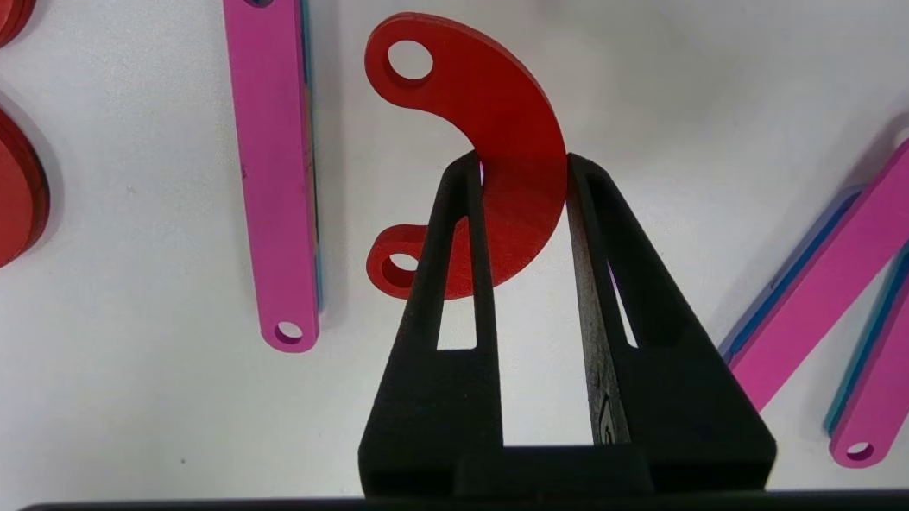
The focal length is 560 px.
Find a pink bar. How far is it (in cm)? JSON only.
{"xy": [262, 28], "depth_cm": 15.0}
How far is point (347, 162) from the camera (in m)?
0.176
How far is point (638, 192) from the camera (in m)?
0.176
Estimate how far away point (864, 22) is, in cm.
15.3
